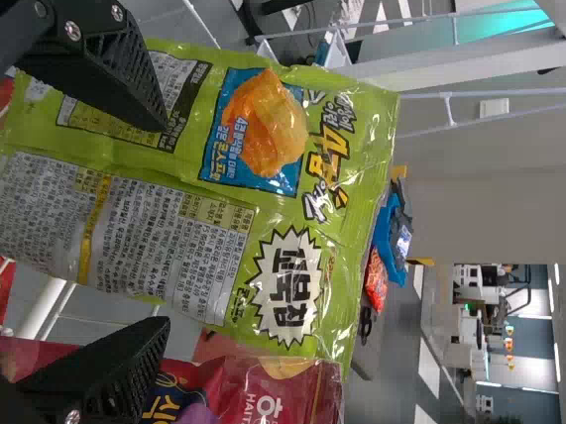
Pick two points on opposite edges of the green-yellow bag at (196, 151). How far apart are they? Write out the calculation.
Actual size: about 13.4 cm
Edges: (165, 301), (217, 51)
Size in pixels = sqrt((217 - 165)^2 + (301 - 51)^2) = 255 px
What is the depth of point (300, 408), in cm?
14.3
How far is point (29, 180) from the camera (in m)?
0.188
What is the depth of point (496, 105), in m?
1.588
